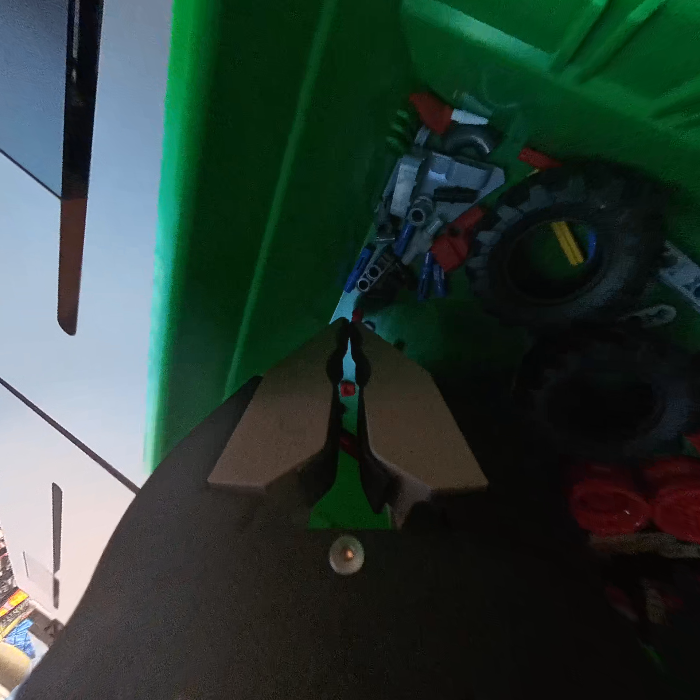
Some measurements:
Prompt: Estimate the distance between the camera and the black tyre near (560, 246). I need it in centimetres.
Response: 12.1

Prompt: how far away is the grey part-built assembly near (435, 182) from the camera in this shot
I need it in centimetres.
Response: 12.5

Prompt: Could you work out the distance between the black tyre near (560, 246) and the grey part-built assembly near (435, 182) (centimetres)?
Response: 5.8

